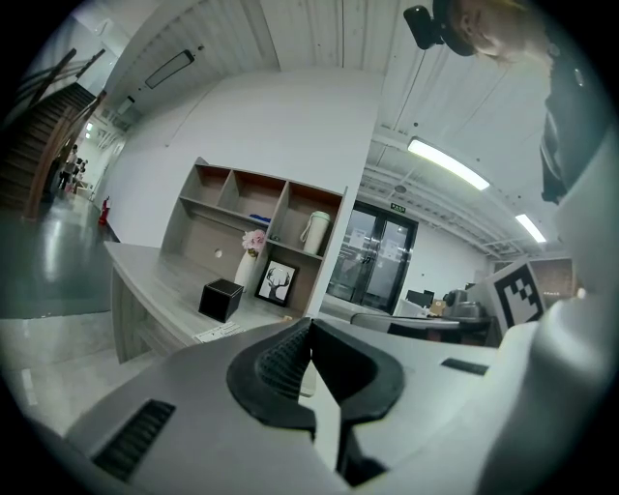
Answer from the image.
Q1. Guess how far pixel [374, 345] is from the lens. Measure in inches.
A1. Close to 2.5 in.

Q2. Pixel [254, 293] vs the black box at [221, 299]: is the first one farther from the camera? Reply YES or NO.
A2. YES.

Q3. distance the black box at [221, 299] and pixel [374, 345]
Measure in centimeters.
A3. Best guess: 41.0 cm.

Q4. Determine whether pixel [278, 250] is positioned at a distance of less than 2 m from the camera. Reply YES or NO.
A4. YES.

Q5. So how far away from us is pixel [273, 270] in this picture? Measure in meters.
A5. 0.674 m from the camera.

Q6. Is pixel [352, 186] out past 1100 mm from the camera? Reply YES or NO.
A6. NO.

